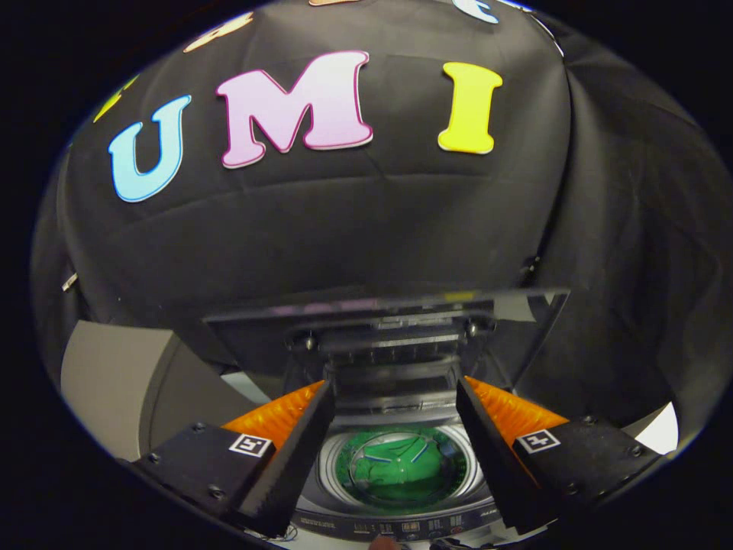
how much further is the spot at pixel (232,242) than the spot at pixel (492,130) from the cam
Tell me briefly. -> About 0.131 m.
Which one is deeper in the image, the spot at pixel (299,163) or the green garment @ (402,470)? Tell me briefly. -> The green garment @ (402,470), by depth.
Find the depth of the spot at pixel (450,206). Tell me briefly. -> Depth: 0.591 m.
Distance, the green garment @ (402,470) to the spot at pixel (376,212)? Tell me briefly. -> Straight line: 1.002 m.
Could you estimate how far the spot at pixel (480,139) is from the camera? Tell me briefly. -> The depth is 0.478 m.
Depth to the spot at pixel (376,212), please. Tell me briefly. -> 0.591 m from the camera.
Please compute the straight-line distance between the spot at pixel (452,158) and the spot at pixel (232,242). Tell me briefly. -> Around 0.599 m.
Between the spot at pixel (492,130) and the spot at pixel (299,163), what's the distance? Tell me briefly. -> About 0.469 m apart.
